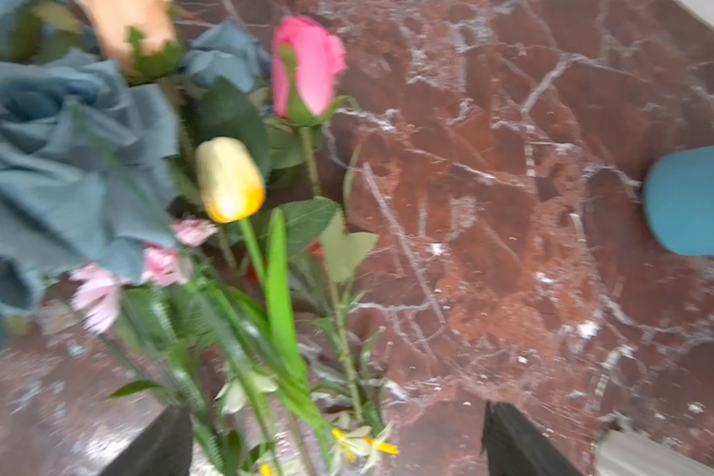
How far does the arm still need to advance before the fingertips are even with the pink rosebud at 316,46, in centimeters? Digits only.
17.3
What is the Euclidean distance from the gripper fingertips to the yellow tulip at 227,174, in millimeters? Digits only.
140
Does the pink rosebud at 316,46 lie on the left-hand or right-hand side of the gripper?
left
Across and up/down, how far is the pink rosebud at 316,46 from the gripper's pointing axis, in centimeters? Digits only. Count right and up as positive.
-1.3, 7.1
